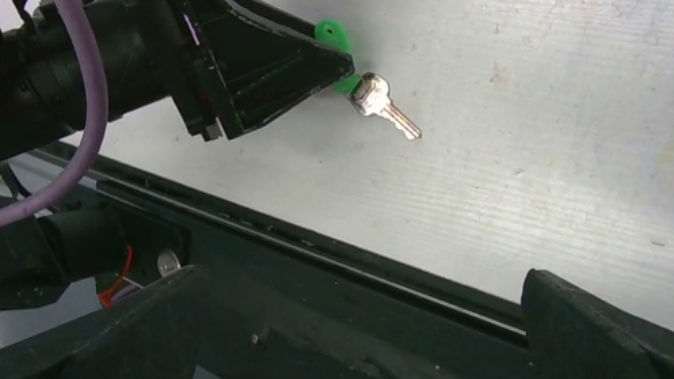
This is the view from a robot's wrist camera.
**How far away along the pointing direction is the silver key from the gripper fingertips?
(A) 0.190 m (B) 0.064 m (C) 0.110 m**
A

